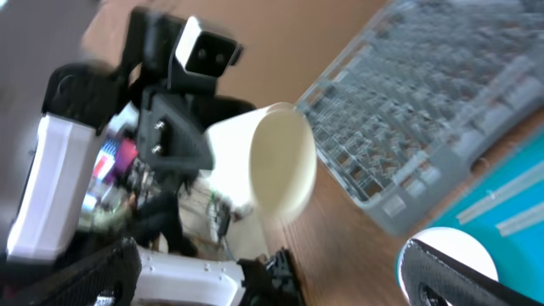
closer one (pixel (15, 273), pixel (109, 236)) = pixel (15, 273)
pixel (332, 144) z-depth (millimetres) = 739
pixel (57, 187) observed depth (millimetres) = 309
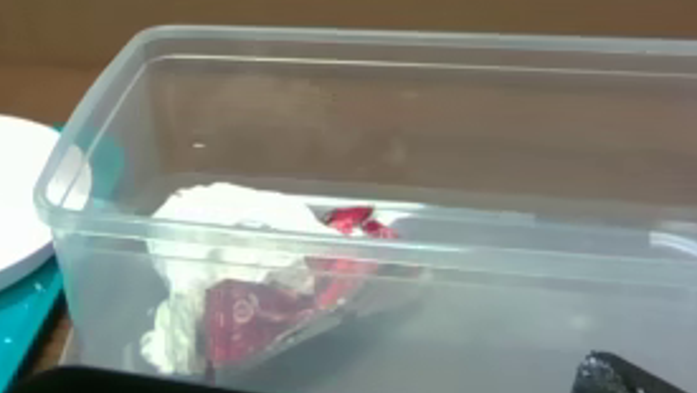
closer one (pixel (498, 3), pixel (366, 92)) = pixel (366, 92)
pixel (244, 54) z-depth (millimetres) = 425
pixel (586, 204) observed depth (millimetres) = 471
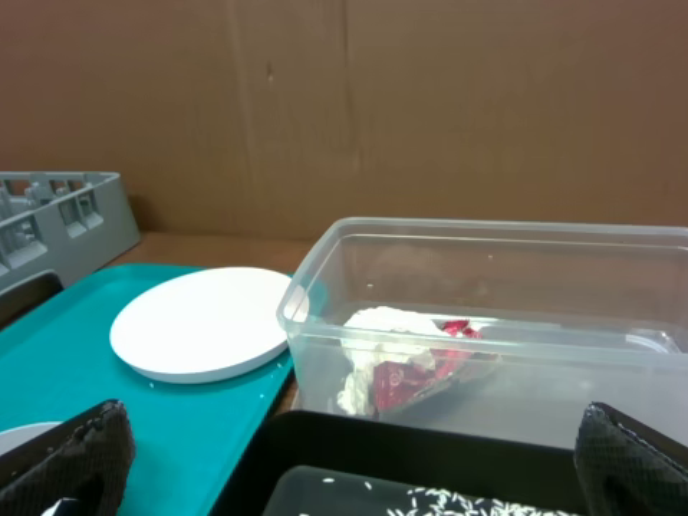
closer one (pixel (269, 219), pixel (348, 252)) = pixel (348, 252)
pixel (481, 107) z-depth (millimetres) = 537
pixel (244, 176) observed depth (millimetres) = 660
